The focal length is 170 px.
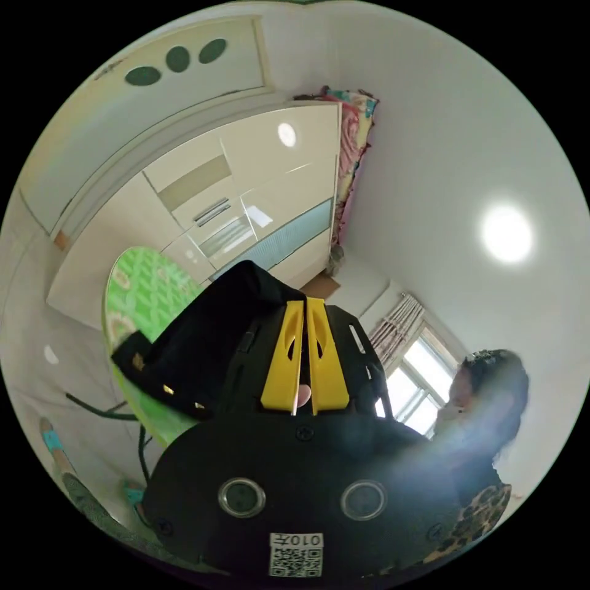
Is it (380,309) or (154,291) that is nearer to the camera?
(154,291)

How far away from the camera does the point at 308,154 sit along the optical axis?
2.978 ft

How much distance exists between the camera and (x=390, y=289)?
267.9 cm

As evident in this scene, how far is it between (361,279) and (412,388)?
6.802ft

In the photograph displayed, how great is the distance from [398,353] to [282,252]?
7.025 ft

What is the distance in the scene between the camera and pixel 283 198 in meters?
1.104

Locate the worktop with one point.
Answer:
(138, 289)

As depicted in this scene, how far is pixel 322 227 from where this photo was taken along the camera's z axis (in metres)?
1.760

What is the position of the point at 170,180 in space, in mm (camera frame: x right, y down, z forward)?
(-550, -524, 520)

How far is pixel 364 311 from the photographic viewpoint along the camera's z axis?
2.644 metres

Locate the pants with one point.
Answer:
(209, 345)

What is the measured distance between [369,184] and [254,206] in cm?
136.8

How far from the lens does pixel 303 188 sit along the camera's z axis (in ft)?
3.745

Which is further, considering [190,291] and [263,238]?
[263,238]

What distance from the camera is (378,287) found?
2.759 meters

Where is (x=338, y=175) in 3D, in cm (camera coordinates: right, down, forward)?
(37.9, -111.9, 127.8)

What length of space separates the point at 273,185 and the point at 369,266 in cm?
241.3

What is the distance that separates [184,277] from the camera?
69.4 centimetres
